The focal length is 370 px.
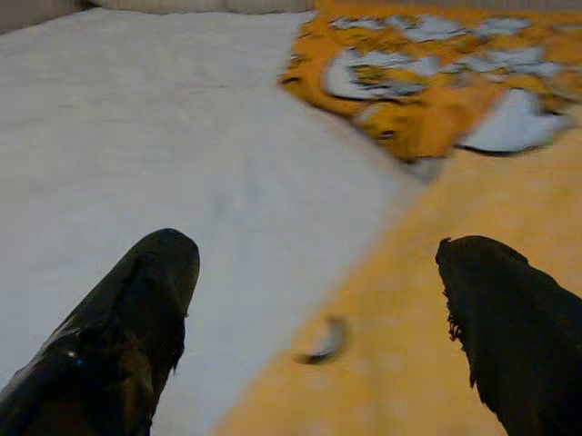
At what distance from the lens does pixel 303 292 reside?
0.960 feet

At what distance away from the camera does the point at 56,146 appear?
0.484 metres

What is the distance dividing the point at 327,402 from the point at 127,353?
180 mm

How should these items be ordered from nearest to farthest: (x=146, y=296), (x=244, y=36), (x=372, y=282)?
(x=146, y=296) → (x=372, y=282) → (x=244, y=36)

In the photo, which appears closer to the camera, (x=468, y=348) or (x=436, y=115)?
(x=468, y=348)

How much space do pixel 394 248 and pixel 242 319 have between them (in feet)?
0.425

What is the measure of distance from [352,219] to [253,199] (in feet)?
0.349

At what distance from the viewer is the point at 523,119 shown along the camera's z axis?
359 mm

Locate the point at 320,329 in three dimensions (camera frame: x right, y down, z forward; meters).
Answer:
(0.019, 0.076, 0.248)

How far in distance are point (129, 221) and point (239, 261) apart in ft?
0.424

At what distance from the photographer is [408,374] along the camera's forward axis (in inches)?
8.77

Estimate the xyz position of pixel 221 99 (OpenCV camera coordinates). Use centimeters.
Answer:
(-11.2, -18.5, 59.5)

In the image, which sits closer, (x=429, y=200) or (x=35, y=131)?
(x=429, y=200)

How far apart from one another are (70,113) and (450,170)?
537 mm

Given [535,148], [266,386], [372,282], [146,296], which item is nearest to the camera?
[146,296]

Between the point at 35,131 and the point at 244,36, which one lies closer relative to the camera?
the point at 35,131

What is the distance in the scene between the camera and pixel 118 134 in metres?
0.507

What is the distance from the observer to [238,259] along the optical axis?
32.6 centimetres

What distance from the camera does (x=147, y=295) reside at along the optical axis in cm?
7.4

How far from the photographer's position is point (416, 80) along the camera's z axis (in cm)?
48.7

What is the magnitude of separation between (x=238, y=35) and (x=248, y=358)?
2.673 feet

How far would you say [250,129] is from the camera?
0.514 metres

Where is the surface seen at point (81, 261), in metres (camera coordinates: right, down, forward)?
(-0.187, 0.041, 0.330)
